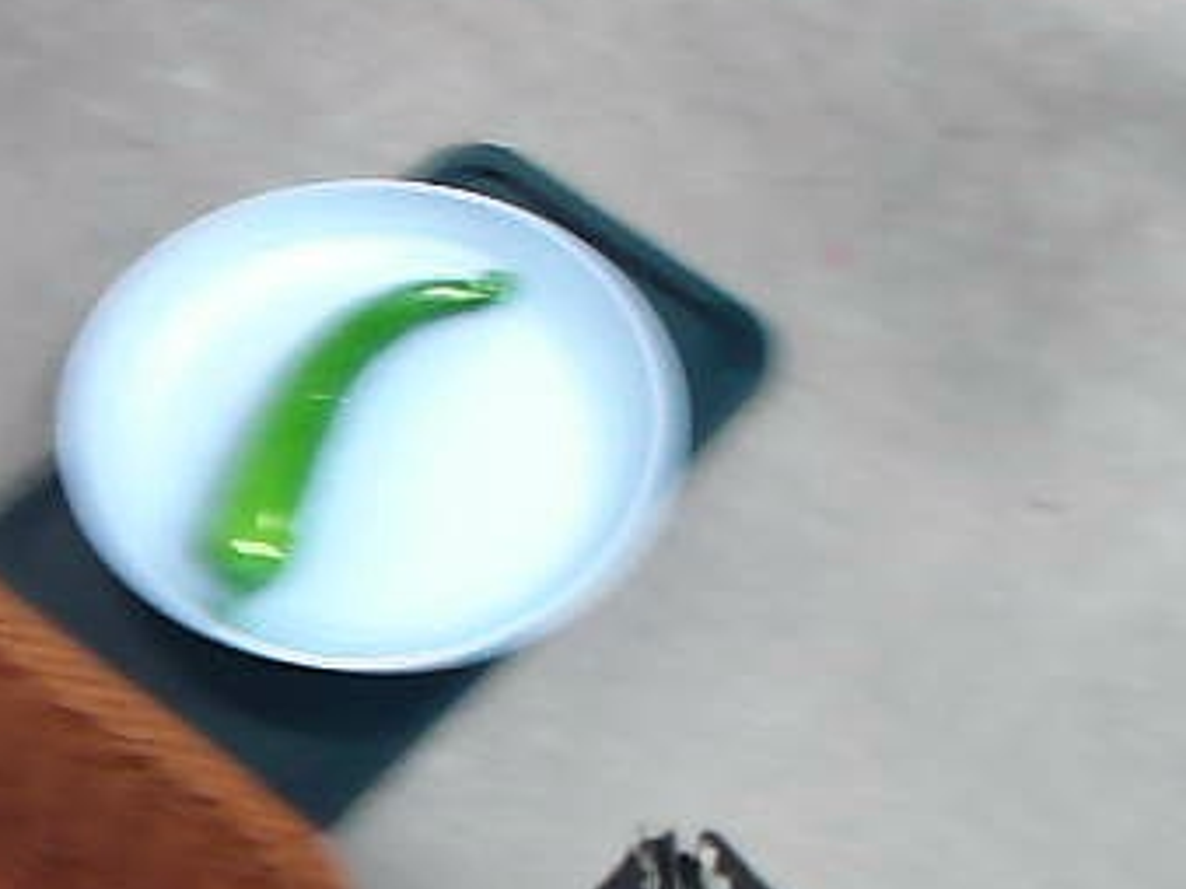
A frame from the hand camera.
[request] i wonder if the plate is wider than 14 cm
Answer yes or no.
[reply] Yes.
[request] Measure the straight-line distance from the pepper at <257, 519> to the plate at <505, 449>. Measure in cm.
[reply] 9.3
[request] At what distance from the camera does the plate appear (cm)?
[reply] 57.0
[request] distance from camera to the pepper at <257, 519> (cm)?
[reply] 52.5
